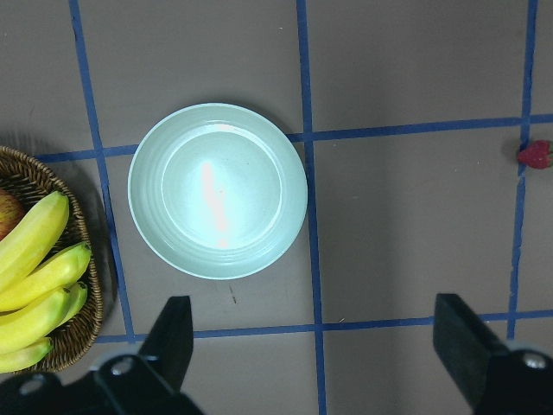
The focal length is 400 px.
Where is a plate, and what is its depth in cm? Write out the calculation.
Location: (218, 186)
Edges: (128, 191), (306, 191)
Apparent size = 306 − 128 = 178 px
Actual size ≈ 19.3 cm
Depth = focal length × actual size / apparent size = 400 × 19.3 / 178 = 43.4 cm
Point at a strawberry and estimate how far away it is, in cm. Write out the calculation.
Location: (537, 156)
Edges: (535, 141), (535, 168)
Apparent size = 168 − 141 = 27 px
Actual size ≈ 3.0 cm
Depth = focal length × actual size / apparent size = 400 × 3.0 / 27 = 44.4 cm
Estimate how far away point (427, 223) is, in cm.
46.9
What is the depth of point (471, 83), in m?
0.434
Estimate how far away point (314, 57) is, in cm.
43.0
